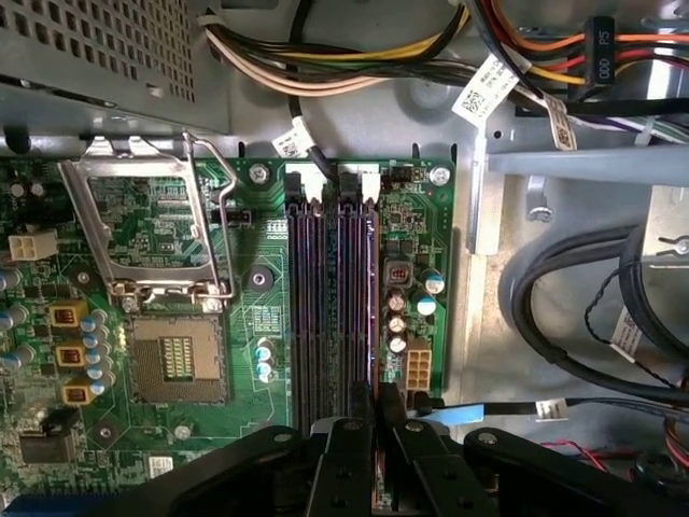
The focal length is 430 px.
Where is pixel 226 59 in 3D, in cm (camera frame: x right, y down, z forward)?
(-4.7, -8.0, 16.5)

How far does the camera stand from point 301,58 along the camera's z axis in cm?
15.5

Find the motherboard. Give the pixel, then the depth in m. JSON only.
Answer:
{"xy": [195, 432], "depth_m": 0.197}

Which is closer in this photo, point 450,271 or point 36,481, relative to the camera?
point 450,271

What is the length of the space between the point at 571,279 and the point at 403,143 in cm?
10.1

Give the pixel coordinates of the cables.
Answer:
(526, 309)

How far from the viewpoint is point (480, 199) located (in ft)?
0.582

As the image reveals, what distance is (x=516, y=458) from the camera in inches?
3.69

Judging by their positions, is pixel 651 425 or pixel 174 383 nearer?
pixel 174 383

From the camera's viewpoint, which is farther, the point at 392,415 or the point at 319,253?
the point at 319,253

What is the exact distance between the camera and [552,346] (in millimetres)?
194

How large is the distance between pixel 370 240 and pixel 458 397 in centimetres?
9.7

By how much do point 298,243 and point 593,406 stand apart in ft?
0.554

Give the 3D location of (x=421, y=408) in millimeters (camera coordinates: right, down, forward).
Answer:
(31, 60, 176)

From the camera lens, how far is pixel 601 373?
0.617 ft

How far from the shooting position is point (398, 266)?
17.3 cm

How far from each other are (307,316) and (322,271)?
0.020 m

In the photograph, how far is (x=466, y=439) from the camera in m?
0.104

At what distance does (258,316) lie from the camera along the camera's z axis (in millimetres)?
184
